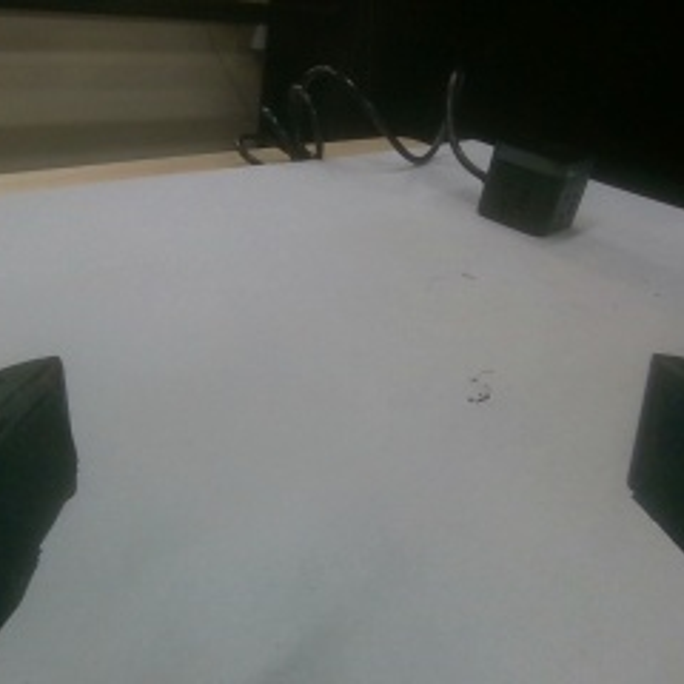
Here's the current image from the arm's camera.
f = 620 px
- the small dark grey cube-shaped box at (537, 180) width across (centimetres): 7
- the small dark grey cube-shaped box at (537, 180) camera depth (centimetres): 44
